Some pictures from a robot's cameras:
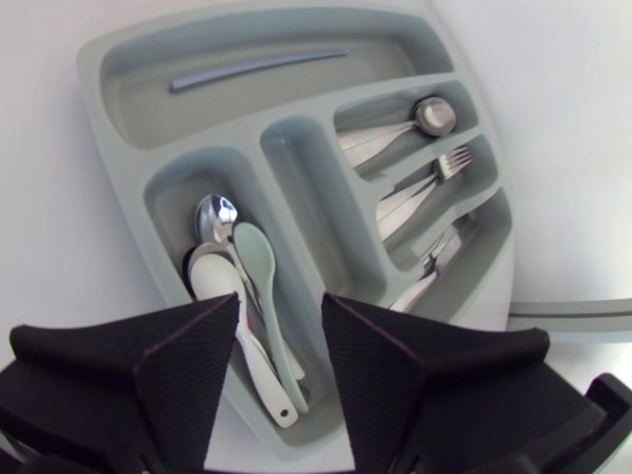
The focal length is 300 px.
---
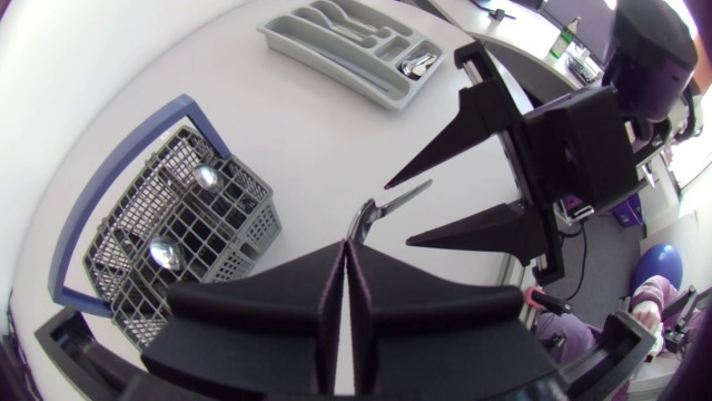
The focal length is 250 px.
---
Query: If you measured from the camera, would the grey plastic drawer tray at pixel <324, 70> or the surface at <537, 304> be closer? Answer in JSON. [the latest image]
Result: {"estimate": "surface at <537, 304>"}
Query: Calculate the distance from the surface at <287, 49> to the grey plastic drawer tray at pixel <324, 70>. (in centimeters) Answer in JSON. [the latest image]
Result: {"estimate_cm": 9.8}
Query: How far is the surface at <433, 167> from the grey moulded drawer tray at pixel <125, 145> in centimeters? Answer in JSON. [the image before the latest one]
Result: {"estimate_cm": 28.3}
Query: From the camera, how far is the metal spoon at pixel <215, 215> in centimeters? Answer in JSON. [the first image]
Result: {"estimate_cm": 15.5}
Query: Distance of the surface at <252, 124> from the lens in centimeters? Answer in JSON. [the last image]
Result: {"estimate_cm": 39.8}
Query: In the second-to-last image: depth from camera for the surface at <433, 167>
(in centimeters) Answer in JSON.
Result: {"estimate_cm": 29.7}
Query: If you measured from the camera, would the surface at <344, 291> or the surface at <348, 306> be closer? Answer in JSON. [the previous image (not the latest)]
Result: {"estimate": "surface at <348, 306>"}
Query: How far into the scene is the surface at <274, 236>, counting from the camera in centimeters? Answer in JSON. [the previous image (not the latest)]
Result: {"estimate_cm": 15.9}
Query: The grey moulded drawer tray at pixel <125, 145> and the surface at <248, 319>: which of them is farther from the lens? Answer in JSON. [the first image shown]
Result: {"estimate": "surface at <248, 319>"}
